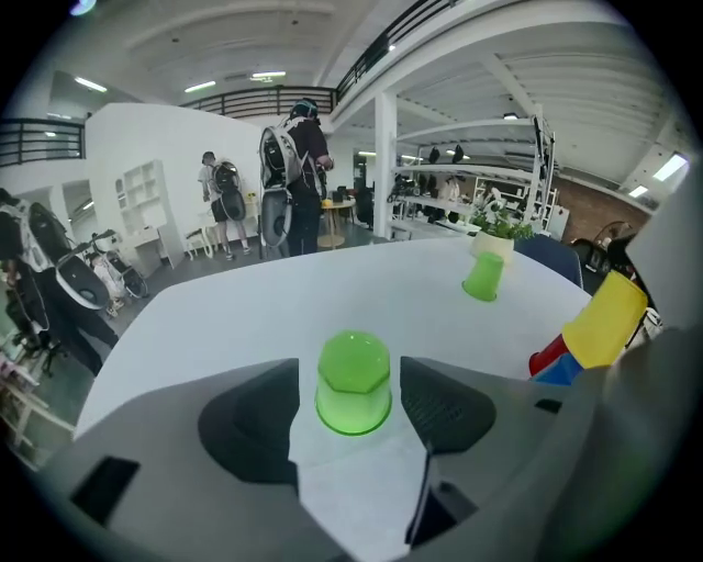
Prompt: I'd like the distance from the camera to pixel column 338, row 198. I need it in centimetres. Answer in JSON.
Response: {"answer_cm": 177}

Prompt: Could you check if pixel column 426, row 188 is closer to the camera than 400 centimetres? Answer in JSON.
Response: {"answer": true}

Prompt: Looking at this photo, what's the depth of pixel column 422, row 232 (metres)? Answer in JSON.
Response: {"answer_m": 2.20}

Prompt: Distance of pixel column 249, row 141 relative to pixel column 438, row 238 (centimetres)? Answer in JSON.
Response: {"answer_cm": 342}

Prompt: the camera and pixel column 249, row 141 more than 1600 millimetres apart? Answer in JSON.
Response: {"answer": true}

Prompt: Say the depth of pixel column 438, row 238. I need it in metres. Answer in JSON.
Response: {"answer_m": 0.56}

